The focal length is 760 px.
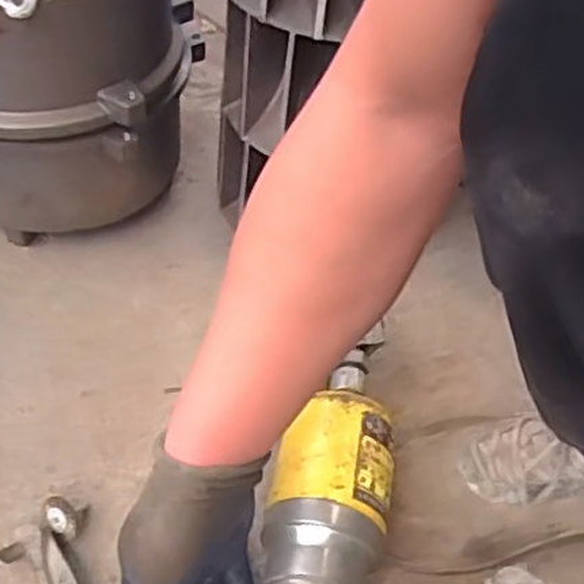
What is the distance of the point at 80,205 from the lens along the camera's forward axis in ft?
2.45

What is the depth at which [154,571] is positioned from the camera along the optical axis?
1.508 feet

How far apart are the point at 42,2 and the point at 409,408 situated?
456mm

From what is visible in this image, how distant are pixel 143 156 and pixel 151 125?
2.9 centimetres

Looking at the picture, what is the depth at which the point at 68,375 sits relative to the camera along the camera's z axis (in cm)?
68.8

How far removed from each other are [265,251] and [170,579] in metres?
0.21

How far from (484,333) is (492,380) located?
0.06 meters

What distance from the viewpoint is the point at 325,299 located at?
43.0cm

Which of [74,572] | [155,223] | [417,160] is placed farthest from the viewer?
[155,223]

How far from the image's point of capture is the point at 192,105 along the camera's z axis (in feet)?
3.25

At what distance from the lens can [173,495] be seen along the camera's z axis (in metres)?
0.46

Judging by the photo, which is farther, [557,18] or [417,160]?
[417,160]

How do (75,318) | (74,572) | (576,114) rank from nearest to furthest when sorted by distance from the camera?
(576,114) → (74,572) → (75,318)

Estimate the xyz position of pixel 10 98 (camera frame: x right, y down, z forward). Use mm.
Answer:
(-241, -164, 643)

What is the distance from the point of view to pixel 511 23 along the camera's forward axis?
0.26 metres

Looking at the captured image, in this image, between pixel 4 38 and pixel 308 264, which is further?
pixel 4 38

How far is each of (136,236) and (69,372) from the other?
18.7 centimetres

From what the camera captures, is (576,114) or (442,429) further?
(442,429)

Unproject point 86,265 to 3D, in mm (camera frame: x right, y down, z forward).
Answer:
(-215, -27, 782)

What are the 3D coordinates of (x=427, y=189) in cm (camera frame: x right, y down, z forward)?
(7.0, -5.3, 41.5)

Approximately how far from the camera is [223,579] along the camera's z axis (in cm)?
53.8

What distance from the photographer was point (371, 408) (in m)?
0.58

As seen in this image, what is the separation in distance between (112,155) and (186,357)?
20.1 cm
